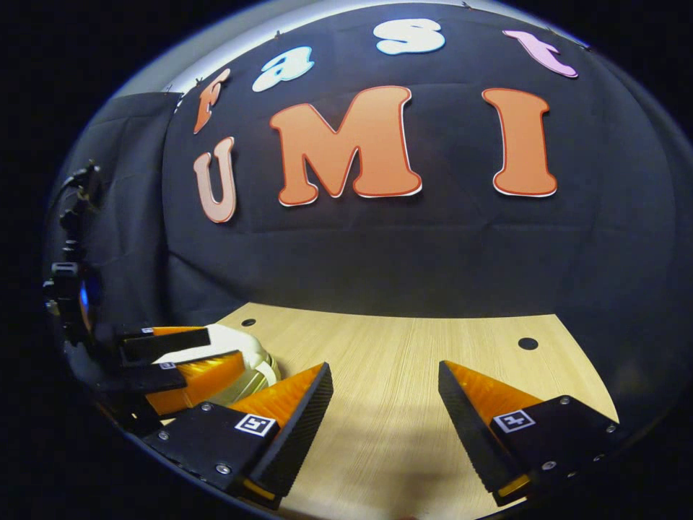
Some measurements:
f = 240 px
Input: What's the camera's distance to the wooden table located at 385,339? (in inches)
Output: about 20.6 in
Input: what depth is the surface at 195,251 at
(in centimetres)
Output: about 78.2 cm
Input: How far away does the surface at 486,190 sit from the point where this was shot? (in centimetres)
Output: about 37.9 cm
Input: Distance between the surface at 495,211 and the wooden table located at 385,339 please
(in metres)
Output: about 0.414 m
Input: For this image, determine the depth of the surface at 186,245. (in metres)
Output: about 0.794 m
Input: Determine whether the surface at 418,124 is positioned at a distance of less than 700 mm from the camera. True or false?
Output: true
